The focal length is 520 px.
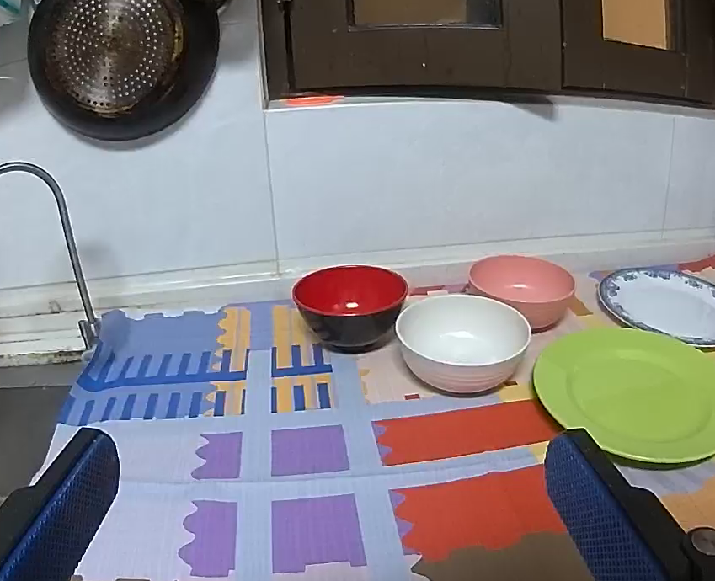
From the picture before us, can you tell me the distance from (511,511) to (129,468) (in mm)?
305

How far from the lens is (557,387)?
0.447 metres

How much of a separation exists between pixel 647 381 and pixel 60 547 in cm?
51.8

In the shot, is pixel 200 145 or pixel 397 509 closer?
pixel 397 509

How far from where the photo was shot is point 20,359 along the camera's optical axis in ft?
1.810

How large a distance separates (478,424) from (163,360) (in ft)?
1.105

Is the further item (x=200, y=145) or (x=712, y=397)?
(x=200, y=145)

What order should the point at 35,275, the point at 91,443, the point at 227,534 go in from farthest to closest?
the point at 35,275, the point at 227,534, the point at 91,443

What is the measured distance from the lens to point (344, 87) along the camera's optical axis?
603mm

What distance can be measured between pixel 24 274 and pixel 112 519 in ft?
1.339

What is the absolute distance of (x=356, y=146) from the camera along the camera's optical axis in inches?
23.24

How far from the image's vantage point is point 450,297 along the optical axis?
534 millimetres

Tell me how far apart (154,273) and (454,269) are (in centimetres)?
38.1

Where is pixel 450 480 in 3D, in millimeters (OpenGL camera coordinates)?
(72, -144, -372)

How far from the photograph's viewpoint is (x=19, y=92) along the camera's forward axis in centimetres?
48.8

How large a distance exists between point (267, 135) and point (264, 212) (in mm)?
94

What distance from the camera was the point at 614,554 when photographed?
0.076 m

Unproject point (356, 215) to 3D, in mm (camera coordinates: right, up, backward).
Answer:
(-1, 91, -626)

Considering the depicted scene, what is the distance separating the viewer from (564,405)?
1.391 feet

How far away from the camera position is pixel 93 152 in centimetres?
53.9

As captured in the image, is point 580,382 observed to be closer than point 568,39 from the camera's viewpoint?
Yes

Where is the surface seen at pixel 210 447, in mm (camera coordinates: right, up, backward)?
(-124, -133, -412)

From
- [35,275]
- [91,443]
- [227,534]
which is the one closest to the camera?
[91,443]
